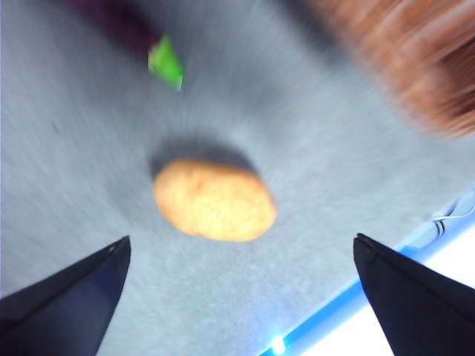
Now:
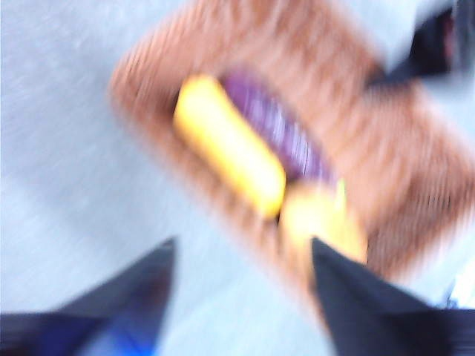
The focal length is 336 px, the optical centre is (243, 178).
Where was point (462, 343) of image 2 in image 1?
on the gripper
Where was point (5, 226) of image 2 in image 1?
out of view
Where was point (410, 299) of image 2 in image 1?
on the gripper
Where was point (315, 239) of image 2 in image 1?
moved
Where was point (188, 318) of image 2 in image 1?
on the gripper
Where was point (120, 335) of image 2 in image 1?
on the gripper
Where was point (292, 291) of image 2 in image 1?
on the gripper
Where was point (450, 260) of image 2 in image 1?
out of view
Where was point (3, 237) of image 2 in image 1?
out of view
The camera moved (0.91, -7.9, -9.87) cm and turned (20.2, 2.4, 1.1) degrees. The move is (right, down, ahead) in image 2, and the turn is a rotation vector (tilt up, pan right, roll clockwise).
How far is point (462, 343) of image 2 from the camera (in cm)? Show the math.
Match in image 1: it moves with the camera, so can't triangulate
Depth ≈ 5.3 cm
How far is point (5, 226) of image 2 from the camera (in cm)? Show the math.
Match in image 1: out of view, so can't triangulate
Depth ≈ 36.1 cm
